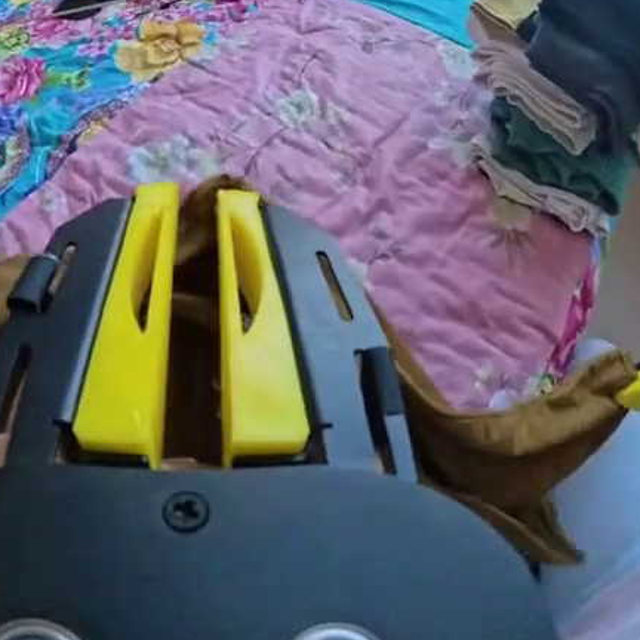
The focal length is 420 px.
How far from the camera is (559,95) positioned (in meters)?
0.593

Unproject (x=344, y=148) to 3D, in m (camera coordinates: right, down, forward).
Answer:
(0.054, -0.303, 0.723)

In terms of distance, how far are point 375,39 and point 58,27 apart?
0.900 meters

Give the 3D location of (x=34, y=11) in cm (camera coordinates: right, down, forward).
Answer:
(-85.8, -92.3, 82.5)

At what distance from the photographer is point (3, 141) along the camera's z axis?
0.662 metres

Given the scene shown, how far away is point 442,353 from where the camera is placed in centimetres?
61.3

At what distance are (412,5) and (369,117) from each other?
0.493 m

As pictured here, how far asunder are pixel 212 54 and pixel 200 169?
37.7 centimetres

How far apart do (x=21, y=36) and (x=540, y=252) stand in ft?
4.621

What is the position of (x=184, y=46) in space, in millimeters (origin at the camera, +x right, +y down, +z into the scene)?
(-302, -641, 805)

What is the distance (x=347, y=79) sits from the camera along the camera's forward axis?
794 millimetres

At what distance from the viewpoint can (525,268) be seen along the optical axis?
678 mm

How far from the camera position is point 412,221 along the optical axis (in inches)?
26.88

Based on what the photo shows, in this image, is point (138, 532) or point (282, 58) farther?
point (282, 58)

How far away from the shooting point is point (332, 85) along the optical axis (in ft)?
2.569

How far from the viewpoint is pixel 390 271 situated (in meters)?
0.646

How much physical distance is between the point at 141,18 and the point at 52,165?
548 mm

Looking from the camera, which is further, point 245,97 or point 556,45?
point 245,97

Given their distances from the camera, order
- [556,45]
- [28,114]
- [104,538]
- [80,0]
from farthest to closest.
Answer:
1. [80,0]
2. [28,114]
3. [556,45]
4. [104,538]

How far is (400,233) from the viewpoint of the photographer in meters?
0.672

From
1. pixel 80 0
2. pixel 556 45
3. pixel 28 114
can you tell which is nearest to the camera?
pixel 556 45

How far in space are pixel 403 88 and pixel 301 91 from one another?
0.741 feet

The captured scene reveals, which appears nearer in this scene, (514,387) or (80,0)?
(514,387)
